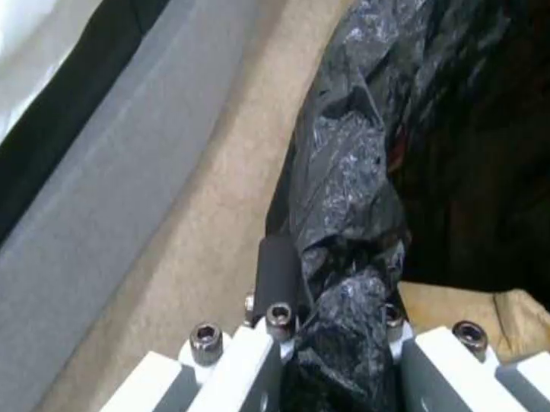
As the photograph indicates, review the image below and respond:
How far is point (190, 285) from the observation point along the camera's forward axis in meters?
0.552

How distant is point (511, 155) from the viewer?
20.7 centimetres

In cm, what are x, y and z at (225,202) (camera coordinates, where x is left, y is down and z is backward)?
(8.1, -0.4, -61.6)

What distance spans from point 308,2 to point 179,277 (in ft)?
1.829

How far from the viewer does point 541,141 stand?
7.84 inches

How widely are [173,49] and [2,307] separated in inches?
12.28

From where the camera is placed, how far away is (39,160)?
1.269 feet

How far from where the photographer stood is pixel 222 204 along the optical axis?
0.615 metres

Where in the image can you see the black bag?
(347, 195)

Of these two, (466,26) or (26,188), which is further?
(26,188)

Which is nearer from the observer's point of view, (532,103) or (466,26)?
(466,26)

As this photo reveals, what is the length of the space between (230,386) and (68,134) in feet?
1.355

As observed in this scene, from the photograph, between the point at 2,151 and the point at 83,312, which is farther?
the point at 83,312

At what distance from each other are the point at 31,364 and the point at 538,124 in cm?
54.0

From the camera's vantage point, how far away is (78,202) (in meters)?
0.437

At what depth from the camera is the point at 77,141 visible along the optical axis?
430mm

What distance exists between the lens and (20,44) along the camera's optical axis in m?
0.277

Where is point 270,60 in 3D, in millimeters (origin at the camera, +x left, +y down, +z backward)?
(9, -222, -769)
